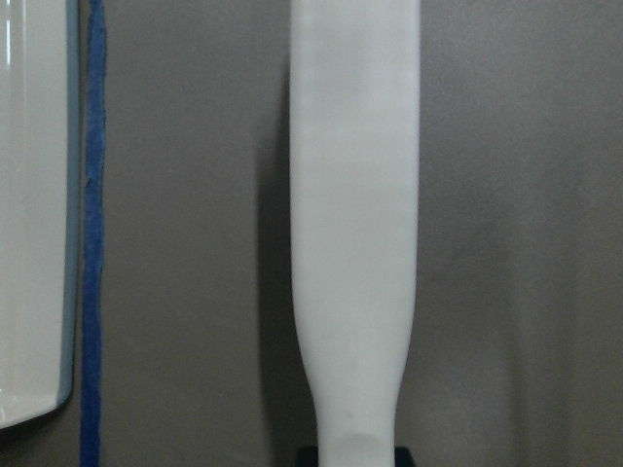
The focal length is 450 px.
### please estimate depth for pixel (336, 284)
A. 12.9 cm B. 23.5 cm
A

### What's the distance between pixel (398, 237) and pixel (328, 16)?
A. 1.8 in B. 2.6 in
B

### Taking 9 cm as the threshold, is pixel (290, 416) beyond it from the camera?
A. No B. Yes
B

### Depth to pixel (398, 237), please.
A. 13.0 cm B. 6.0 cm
A

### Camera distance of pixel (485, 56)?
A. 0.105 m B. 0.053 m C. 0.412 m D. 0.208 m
D

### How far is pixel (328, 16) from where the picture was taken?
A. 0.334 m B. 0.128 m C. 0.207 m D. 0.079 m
B

